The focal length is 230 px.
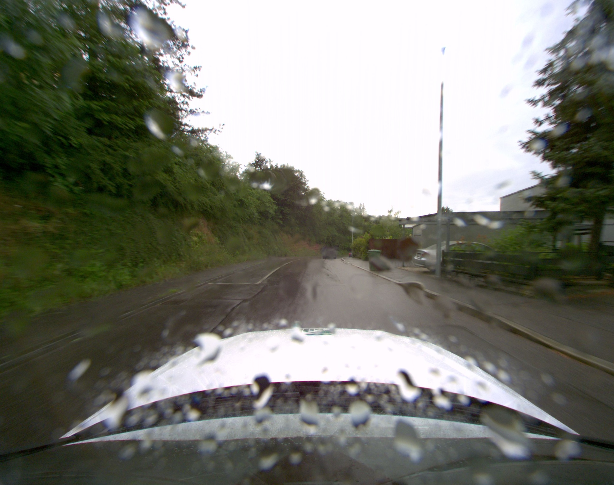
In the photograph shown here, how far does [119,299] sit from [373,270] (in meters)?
10.3

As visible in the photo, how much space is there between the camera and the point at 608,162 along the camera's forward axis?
4910 mm

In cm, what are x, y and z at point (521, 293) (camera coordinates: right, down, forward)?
(482, 118, 527)

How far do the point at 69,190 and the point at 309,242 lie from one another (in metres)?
49.9

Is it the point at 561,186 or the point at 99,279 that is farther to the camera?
the point at 99,279

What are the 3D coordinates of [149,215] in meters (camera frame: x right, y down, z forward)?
(-6.44, -1.00, 9.15)

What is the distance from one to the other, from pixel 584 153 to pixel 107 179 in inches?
496

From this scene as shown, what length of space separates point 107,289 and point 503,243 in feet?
36.8

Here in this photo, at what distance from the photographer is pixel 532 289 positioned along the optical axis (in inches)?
198

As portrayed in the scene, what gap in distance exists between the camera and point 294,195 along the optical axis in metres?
39.9

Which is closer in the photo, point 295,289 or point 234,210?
point 295,289

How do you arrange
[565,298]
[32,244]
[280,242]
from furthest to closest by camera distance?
[280,242], [32,244], [565,298]

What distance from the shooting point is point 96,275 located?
19.5 feet

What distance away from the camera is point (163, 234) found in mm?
9318

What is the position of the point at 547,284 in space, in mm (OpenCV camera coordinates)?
(5216, 951, 5071)

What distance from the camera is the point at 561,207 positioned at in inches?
203

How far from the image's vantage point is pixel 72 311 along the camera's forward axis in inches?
183

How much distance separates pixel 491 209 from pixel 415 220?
3.13 m

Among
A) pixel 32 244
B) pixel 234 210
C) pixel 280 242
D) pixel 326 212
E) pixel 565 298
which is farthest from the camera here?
pixel 326 212

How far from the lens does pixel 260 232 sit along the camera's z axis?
27.9 meters

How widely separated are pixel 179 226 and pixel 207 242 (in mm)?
2273

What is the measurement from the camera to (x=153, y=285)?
7413 mm
